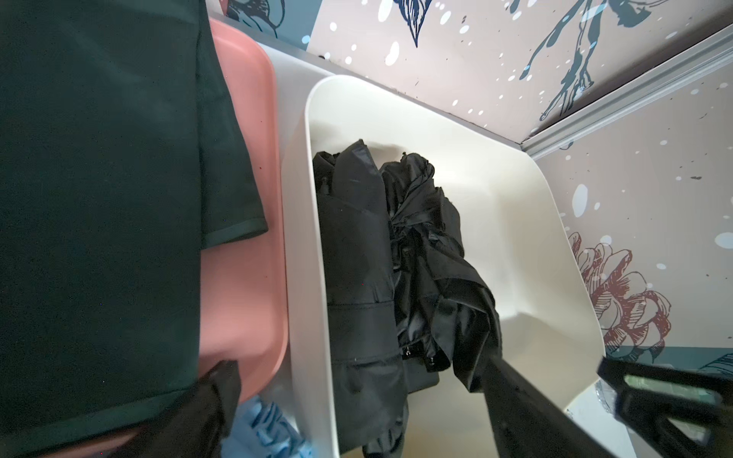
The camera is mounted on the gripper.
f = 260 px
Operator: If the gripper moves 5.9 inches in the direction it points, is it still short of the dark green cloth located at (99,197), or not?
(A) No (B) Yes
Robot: A
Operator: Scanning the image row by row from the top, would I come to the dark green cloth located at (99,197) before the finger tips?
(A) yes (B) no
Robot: A
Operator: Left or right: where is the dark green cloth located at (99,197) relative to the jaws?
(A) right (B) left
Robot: B
